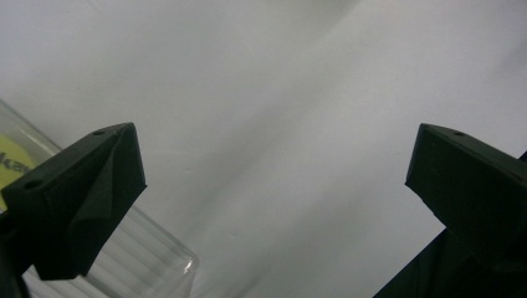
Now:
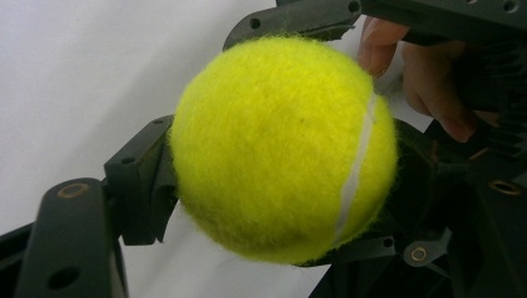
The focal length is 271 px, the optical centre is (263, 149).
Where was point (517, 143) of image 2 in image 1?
moved
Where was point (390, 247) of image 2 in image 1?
moved
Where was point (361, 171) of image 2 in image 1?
out of view
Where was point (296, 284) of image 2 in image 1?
[416, 232]
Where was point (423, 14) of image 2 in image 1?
moved
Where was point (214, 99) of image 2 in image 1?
out of view
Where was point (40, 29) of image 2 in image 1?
out of view
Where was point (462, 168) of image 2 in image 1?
moved
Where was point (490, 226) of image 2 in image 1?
on the gripper
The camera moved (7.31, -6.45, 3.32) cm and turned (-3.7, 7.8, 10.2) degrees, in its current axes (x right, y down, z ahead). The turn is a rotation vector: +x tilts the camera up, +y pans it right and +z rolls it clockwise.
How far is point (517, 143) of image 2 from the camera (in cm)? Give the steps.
In image 1: it moved, so can't triangulate
Depth ~ 8.6 cm
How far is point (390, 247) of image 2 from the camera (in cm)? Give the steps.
In image 1: it moved, so can't triangulate
Depth ~ 8.5 cm
